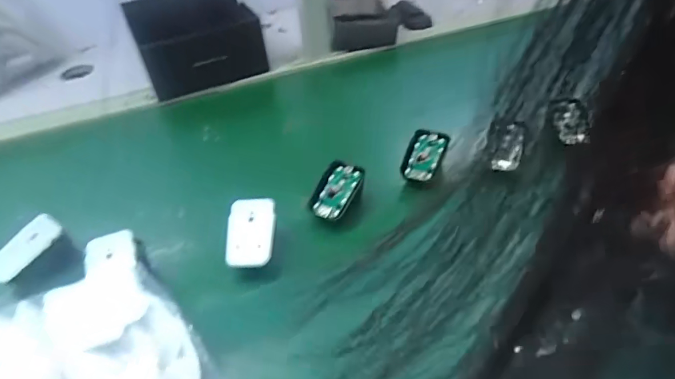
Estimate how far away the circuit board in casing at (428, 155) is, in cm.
50.5
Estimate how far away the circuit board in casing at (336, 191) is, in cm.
47.3
